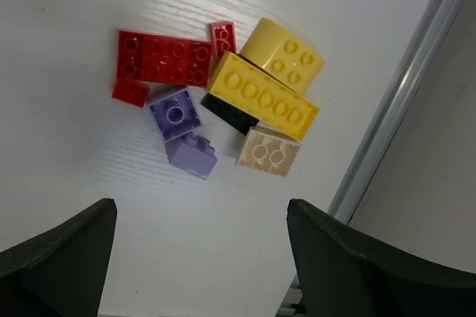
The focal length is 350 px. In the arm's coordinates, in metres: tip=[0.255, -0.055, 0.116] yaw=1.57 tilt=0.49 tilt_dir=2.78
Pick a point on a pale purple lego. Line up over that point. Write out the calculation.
Pale purple lego: at (189, 153)
Where the gripper would land: (171, 122)
Offset right in the picture: about 0.011 m
Offset up in the picture: about -0.022 m
Picture right, in the arm's axes = (cos(yaw), sin(yaw)) = (cos(1.57), sin(1.57)) = (0.001, 1.000)
Picture up, in the arm's axes = (-sin(yaw), cos(yaw)) = (-1.000, 0.001)
Move = offset right * picture right + offset up * picture up = 0.011 * (0.001, 1.000) + (-0.022) * (-1.000, 0.001) = (0.022, 0.011) m
New position = tip + move = (0.255, -0.055) + (0.022, 0.011) = (0.277, -0.044) m
Length of the move = sqrt(0.022^2 + 0.011^2) = 0.025 m
Lined up before moving (within 0.02 m)? 0.025 >= 0.02, so no
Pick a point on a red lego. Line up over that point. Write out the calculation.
Red lego: at (223, 37)
Where the gripper would land: (171, 122)
Offset right in the picture: about 0.040 m
Offset up in the picture: about 0.057 m
Picture right, in the arm's axes = (cos(yaw), sin(yaw)) = (cos(1.57), sin(1.57)) = (0.001, 1.000)
Picture up, in the arm's axes = (-sin(yaw), cos(yaw)) = (-1.000, 0.001)
Move = offset right * picture right + offset up * picture up = 0.040 * (0.001, 1.000) + 0.057 * (-1.000, 0.001) = (-0.057, 0.040) m
New position = tip + move = (0.255, -0.055) + (-0.057, 0.040) = (0.198, -0.015) m
Length of the move = sqrt((-0.057)^2 + 0.040^2) = 0.070 m
Lined up before moving (within 0.02 m)? 0.070 >= 0.02, so no
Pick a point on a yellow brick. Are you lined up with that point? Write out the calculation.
Yellow brick: at (239, 82)
Where the gripper would land: (171, 122)
Offset right in the picture: about 0.050 m
Offset up in the picture: about 0.026 m
Picture right, in the arm's axes = (cos(yaw), sin(yaw)) = (cos(1.57), sin(1.57)) = (0.001, 1.000)
Picture up, in the arm's axes = (-sin(yaw), cos(yaw)) = (-1.000, 0.001)
Move = offset right * picture right + offset up * picture up = 0.050 * (0.001, 1.000) + 0.026 * (-1.000, 0.001) = (-0.026, 0.050) m
New position = tip + move = (0.255, -0.055) + (-0.026, 0.050) = (0.229, -0.005) m
Length of the move = sqrt((-0.026)^2 + 0.050^2) = 0.056 m
Lined up (within 0.02 m)? 0.056 >= 0.02, so no
